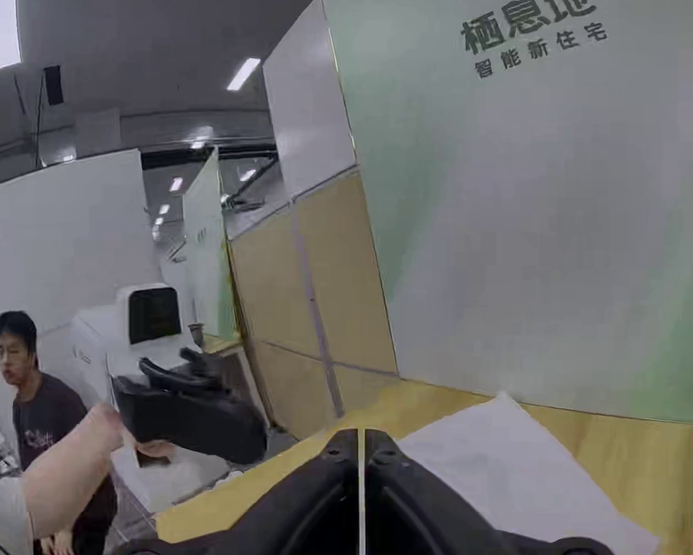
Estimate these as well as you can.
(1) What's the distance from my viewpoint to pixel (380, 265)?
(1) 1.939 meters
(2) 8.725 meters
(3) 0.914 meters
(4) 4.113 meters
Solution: (3) 0.914 meters
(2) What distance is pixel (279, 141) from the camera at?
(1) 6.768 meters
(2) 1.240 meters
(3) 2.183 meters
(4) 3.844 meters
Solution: (2) 1.240 meters
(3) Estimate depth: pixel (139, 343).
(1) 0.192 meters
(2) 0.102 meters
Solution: (1) 0.192 meters
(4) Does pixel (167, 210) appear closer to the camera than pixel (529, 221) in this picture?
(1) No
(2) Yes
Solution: (1) No
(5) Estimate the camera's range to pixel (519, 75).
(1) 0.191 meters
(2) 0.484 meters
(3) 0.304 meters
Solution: (2) 0.484 meters
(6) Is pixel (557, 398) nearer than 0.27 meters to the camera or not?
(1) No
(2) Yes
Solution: (1) No
